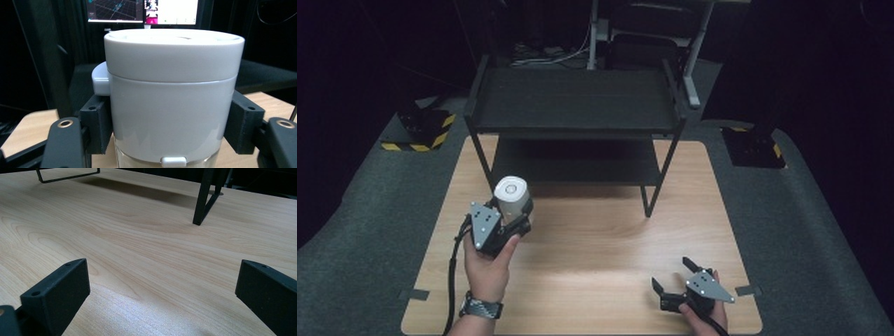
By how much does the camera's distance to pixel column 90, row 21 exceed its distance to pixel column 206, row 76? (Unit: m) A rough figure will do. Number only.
1.50
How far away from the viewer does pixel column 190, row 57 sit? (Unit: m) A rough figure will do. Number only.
0.05
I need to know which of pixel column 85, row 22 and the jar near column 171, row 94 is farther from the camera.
pixel column 85, row 22
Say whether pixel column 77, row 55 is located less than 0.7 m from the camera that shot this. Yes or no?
no
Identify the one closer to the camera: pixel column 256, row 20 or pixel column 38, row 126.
pixel column 38, row 126
